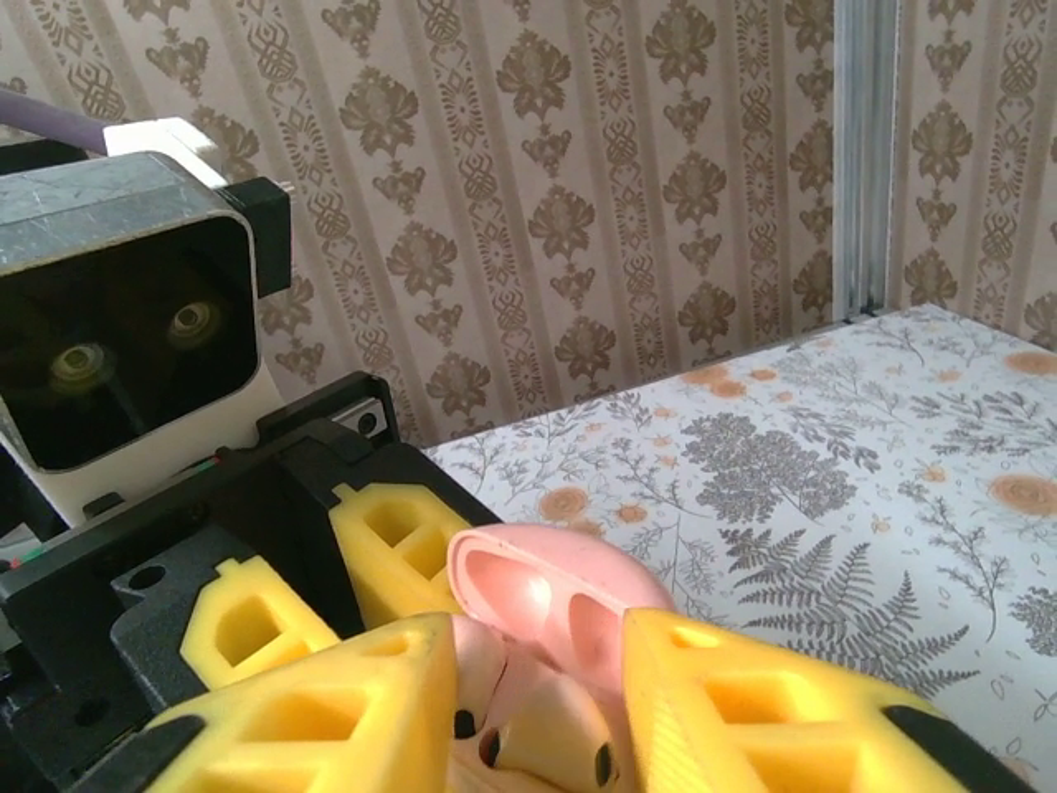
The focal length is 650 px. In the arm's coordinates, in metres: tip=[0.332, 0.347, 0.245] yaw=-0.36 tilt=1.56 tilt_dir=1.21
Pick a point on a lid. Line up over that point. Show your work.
Lid: pixel (562, 585)
Going straight down, the gripper lands at: (548, 667)
Offset right in the picture ~ 0.004 m
Offset up in the picture ~ 0.008 m
Picture right, in the arm's axes = (cos(yaw), sin(yaw)) = (cos(-0.36), sin(-0.36)) = (0.936, -0.352)
Picture up, in the arm's axes = (-sin(yaw), cos(yaw)) = (0.352, 0.936)
Move = offset right * picture right + offset up * picture up = 0.004 * (0.936, -0.352) + 0.008 * (0.352, 0.936) = (0.007, 0.006) m
Target = tip + move = (0.332, 0.347) + (0.007, 0.006) = (0.339, 0.353) m
Length of the move = sqrt(0.007**2 + 0.006**2) = 0.009 m
Lined up to begin with (within 0.02 m)? 0.009 < 0.02, so yes
